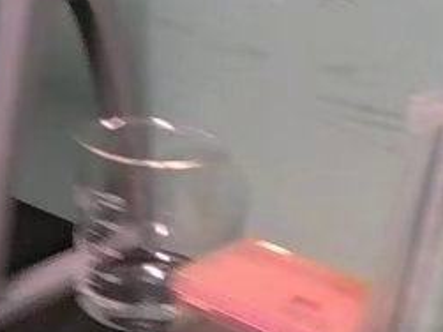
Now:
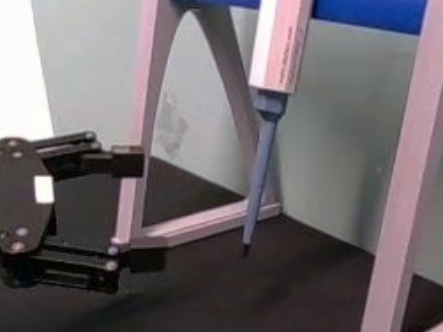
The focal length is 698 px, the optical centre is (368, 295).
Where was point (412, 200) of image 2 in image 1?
[4, 125]
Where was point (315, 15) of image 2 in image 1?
out of view
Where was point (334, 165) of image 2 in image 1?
out of view
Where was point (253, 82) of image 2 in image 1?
out of view
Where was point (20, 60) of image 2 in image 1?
out of view
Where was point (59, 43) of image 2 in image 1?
out of view
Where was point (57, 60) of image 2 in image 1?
out of view
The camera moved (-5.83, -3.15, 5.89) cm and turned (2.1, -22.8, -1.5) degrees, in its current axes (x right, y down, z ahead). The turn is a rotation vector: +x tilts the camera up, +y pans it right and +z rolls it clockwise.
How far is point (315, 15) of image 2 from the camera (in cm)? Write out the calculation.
In image 1: out of view, so can't triangulate
Depth ≈ 41.7 cm
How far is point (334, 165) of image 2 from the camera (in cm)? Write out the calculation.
In image 1: out of view, so can't triangulate
Depth ≈ 61.4 cm
